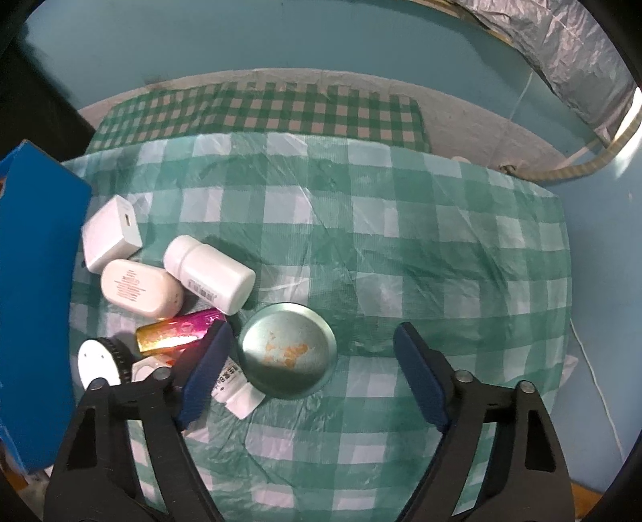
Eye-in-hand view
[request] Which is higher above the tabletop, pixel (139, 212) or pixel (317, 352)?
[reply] pixel (317, 352)
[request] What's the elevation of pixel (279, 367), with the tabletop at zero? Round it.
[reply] approximately 6 cm
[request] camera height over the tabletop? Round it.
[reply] approximately 17 cm
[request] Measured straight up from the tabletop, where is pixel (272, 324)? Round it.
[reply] approximately 6 cm
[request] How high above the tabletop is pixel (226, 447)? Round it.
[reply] approximately 0 cm
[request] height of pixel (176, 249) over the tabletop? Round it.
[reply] approximately 3 cm
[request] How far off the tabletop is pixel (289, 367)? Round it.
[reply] approximately 6 cm
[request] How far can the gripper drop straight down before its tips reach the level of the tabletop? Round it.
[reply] approximately 3 cm
